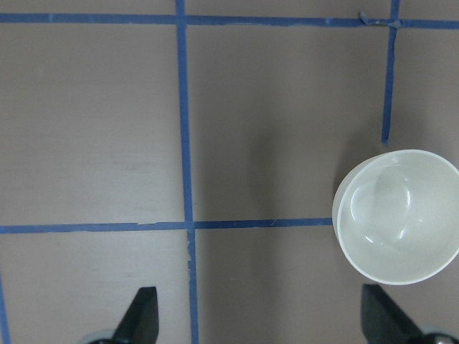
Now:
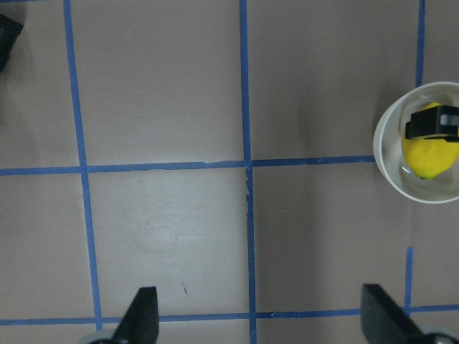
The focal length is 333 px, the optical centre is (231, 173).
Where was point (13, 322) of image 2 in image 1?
out of view
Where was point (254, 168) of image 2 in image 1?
[197, 231]
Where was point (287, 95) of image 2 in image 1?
[237, 148]
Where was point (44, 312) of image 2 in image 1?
out of view
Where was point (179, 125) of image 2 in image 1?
[107, 179]
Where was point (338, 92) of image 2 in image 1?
[296, 147]
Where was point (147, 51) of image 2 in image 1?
[66, 92]
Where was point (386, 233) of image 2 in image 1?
[347, 303]
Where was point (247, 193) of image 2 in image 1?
[189, 258]
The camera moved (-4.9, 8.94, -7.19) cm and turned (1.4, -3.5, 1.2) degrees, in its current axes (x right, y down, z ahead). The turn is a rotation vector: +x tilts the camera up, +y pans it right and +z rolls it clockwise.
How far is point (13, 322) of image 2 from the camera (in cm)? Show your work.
Same point in image 1: out of view, so can't triangulate
Depth ≈ 52.1 cm
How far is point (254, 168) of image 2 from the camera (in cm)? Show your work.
Same point in image 1: (197, 231)
Lens distortion: small
Corrected for the turn = (197, 231) rotated by (-1.4, 3.5, -1.2) degrees = (219, 240)
Disparity in y = 240 - 168 = 72 px
Pixels from centre = 240 - 173 = 67 px
Depth = (focal length * move down - pixels from centre * move ahead) / disparity = (333 * 8.94 - 67 * (-7.19)) / 72 = (2977.02 - (-481.73)) / 72 = 3458.75 / 72 = 48.0 cm
